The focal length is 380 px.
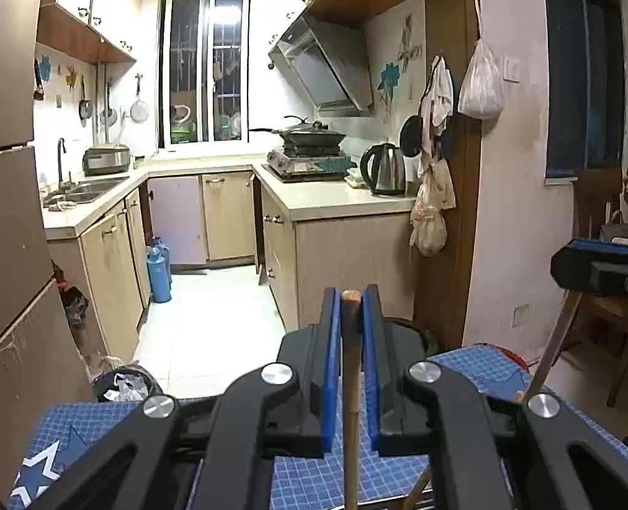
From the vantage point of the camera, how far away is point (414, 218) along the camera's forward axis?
4.296 feet

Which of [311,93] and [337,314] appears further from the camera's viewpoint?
[311,93]

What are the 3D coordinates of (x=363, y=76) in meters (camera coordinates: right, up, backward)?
(0.249, 0.935, -1.840)

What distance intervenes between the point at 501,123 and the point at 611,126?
0.986 metres

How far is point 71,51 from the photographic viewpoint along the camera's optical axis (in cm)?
184.0

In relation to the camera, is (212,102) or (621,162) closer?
(621,162)

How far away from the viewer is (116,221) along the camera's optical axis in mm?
1697

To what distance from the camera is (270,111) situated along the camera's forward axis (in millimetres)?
3009

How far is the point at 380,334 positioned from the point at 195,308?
7.790 ft

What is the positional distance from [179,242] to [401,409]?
2.841m

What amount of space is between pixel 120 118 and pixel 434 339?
279.2cm

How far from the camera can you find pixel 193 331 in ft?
6.712

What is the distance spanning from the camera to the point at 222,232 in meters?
2.771

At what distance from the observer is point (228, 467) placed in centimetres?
5.7

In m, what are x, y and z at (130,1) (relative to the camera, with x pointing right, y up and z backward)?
(-1.392, 1.751, -2.065)

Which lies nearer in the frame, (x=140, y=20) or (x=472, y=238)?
(x=472, y=238)

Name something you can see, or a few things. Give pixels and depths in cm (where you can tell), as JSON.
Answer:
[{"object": "desk", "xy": [64, 425], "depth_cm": 44.0}, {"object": "chopstick", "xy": [350, 418]}]

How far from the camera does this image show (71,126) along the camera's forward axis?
214.3 cm
